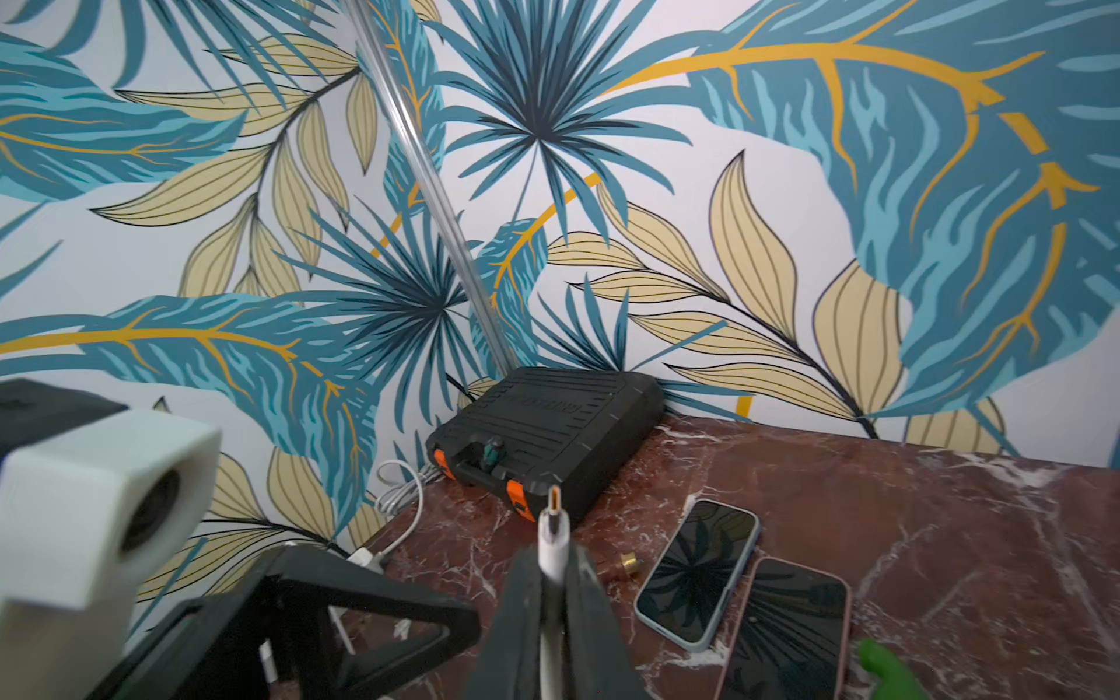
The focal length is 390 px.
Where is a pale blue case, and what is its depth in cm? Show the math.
Location: (697, 573)
Opposite edges: (665, 636), (735, 507)
Span in the image = √((735 − 665)² + (636 − 507)²) = 147 px
Real span ≈ 14.9 cm
Depth = focal length × real span / span in the image = 390 × 14.9 / 147 = 39.5 cm
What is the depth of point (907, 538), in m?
0.357
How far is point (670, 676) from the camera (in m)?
0.333
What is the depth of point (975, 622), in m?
0.291
